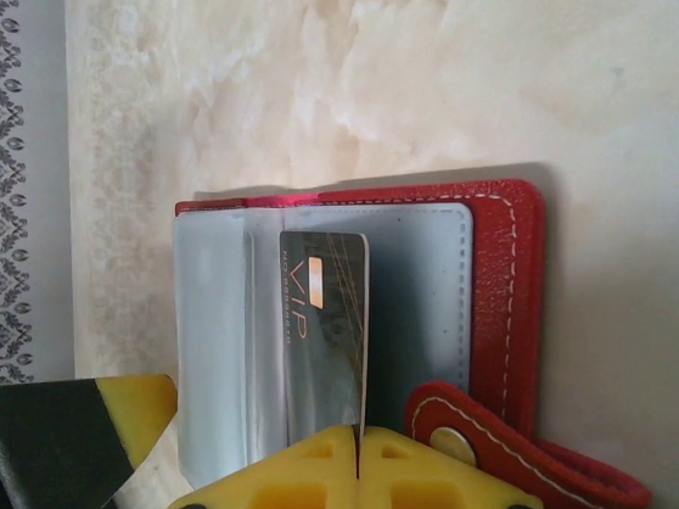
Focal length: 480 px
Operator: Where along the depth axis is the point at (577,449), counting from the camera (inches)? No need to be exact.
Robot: approximately 3 inches
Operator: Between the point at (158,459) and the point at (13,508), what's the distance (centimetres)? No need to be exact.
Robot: approximately 11 centimetres
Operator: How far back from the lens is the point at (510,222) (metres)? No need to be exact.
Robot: approximately 0.07 metres
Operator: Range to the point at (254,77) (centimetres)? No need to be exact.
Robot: approximately 15 centimetres
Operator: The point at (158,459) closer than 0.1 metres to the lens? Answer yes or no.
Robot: no
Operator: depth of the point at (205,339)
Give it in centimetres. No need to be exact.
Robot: approximately 16 centimetres
